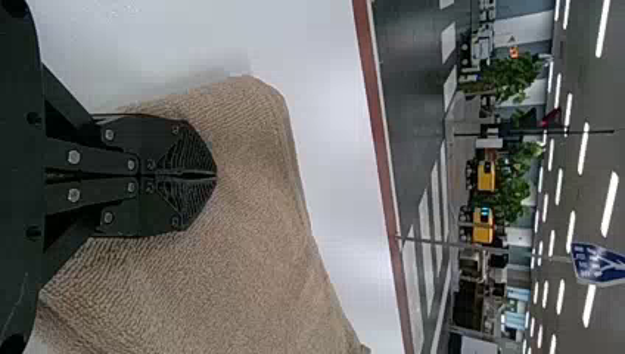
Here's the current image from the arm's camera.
The estimated depth of the point at [437, 210] from the camera is 4.60m.
The picture puts the point at [409, 306] at a depth of 3.67m.
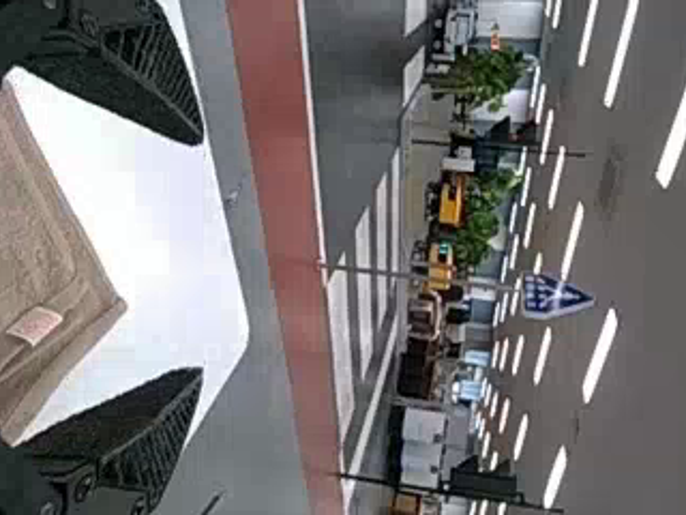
The estimated depth of the point at [635, 344] from the camera is 4.08m.
The picture puts the point at [3, 370] at a depth of 0.36m.
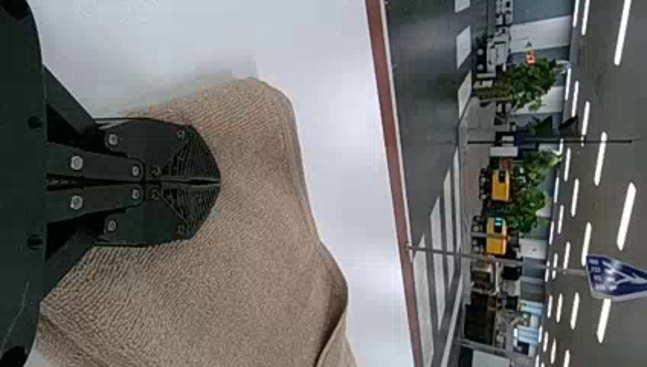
The estimated depth of the point at [424, 216] from the camera is 3.70m.
The picture puts the point at [424, 213] at a depth of 3.70m.
